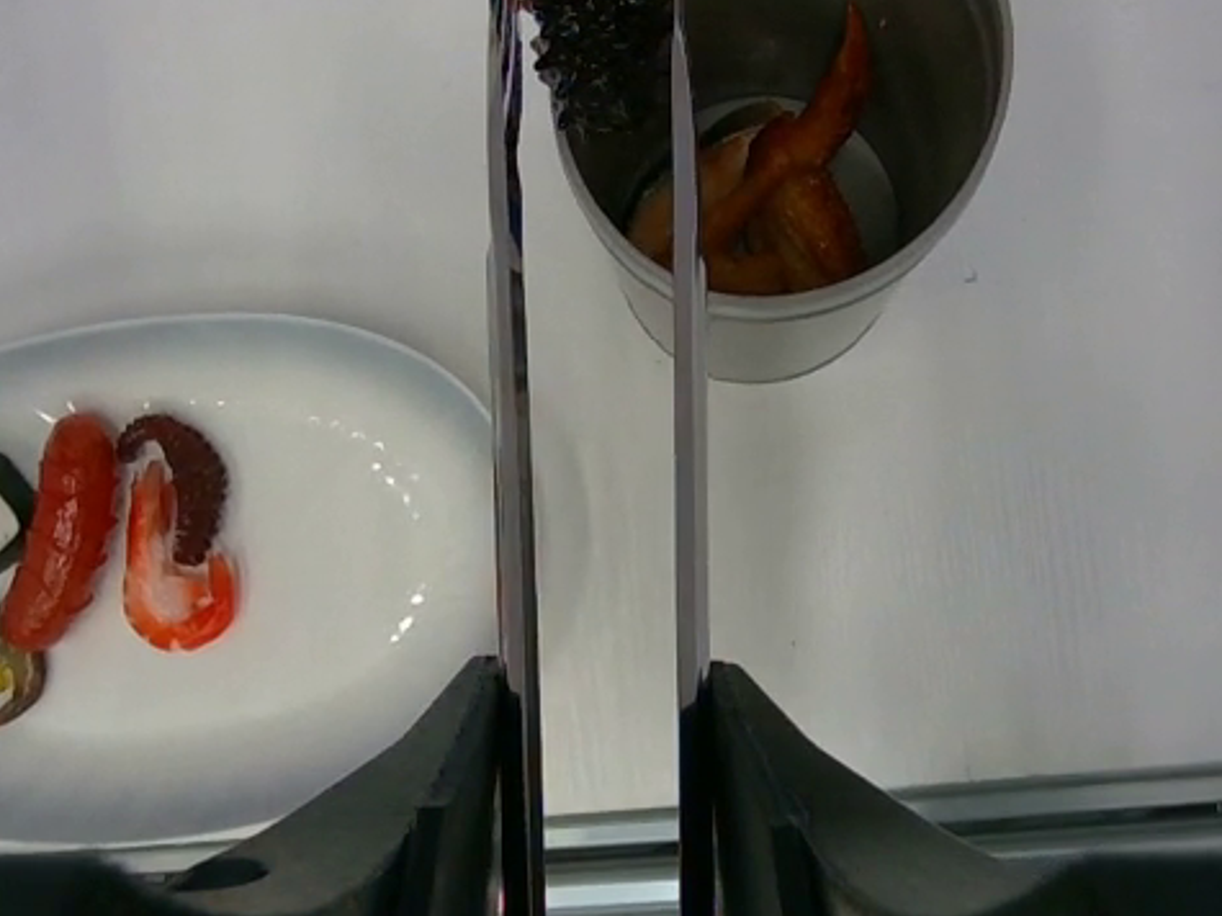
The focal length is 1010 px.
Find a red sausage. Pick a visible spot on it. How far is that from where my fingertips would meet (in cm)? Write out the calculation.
Where the fingertips would meet: at (607, 688), depth ≈ 14.9 cm
Red sausage: at (57, 559), depth ≈ 38.1 cm
Ahead = object depth - fingertip depth = 38.1 - 14.9 = 23.2 cm
Right of the fingertips ≈ -21.2 cm
Down from the fingertips ≈ -1.8 cm
Straight-line distance = √(ahead² + right² + down²) = √(23.2² + (-21.2)² + (-1.8)²) = 31.5 cm
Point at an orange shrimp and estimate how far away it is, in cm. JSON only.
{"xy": [173, 593], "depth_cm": 39.2}
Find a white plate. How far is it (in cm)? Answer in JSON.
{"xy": [353, 675], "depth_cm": 39.5}
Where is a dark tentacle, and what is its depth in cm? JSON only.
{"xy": [186, 469], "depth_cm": 38.4}
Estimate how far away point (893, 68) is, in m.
0.300
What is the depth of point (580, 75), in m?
0.185
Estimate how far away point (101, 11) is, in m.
0.397
